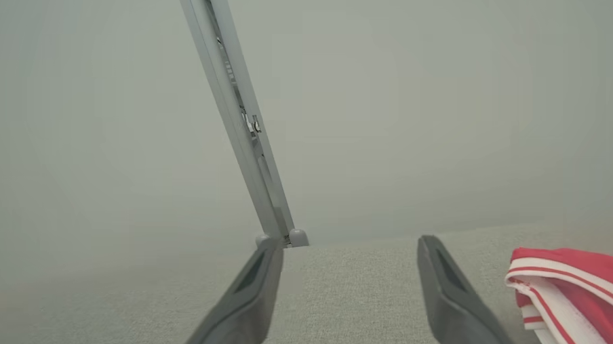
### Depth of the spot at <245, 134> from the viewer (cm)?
It's roughly 50.3cm from the lens.

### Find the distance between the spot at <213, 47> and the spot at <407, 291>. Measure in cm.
About 38.1cm.

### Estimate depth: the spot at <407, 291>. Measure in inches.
11.6in from the camera.

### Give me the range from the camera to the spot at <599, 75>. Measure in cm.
It's 40.9cm away.

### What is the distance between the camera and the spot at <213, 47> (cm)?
The depth is 45.8cm.

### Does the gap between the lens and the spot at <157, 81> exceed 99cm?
No

